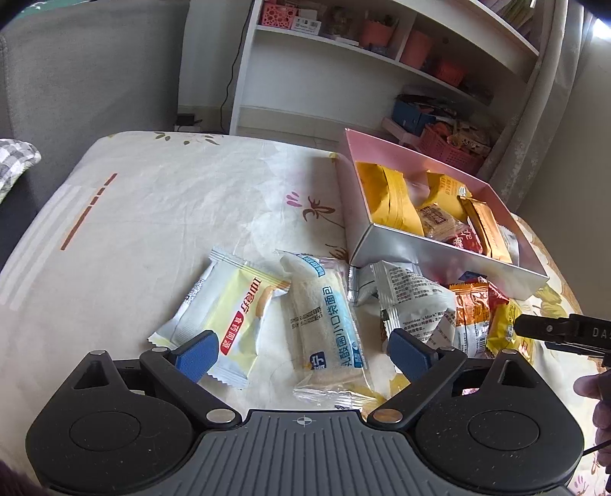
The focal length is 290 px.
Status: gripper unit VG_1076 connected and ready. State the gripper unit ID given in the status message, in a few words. VG_1076
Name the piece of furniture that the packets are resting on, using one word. Table
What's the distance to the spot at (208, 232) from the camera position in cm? 22.2 cm
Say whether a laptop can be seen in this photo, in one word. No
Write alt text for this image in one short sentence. A black gripper faces wrapped snacks scattered beside an open pink box on a cloth-covered table.
